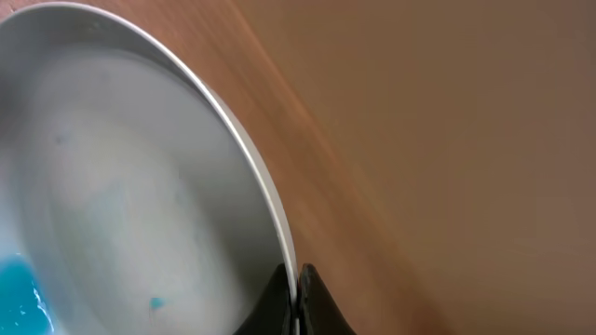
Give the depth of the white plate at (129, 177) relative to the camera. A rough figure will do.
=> The camera is 13 cm from the white plate at (129, 177).
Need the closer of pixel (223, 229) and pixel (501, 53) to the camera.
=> I'd say pixel (223, 229).
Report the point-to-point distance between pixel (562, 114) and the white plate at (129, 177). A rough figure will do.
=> Around 47 cm, point to point.
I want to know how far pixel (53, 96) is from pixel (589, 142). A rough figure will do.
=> Best guess: 52 cm.
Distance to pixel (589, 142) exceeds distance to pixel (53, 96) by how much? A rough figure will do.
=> Looks like 24 cm.
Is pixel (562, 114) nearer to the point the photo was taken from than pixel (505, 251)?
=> yes
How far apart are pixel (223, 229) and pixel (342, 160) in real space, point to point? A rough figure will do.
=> My estimate is 46 cm.
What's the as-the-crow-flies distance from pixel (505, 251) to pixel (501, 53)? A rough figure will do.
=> I'd say 34 cm.
